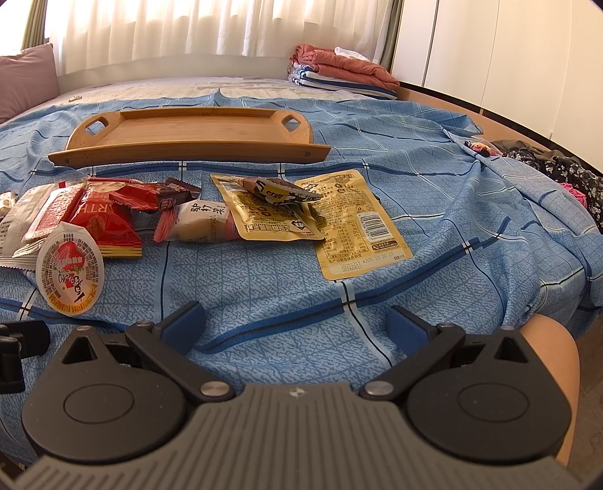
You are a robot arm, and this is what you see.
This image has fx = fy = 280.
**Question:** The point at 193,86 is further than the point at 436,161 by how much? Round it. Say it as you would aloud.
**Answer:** fifty-four centimetres

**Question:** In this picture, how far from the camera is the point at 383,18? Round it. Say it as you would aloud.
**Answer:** one hundred thirty-six centimetres

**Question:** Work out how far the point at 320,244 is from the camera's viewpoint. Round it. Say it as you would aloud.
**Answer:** twenty centimetres

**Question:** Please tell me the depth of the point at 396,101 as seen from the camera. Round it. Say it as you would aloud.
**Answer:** eighty-eight centimetres

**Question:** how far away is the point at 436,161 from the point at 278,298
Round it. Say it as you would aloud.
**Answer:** forty-four centimetres

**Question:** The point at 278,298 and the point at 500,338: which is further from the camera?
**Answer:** the point at 278,298

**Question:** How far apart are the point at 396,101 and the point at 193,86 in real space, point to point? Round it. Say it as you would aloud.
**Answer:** eighty-two centimetres

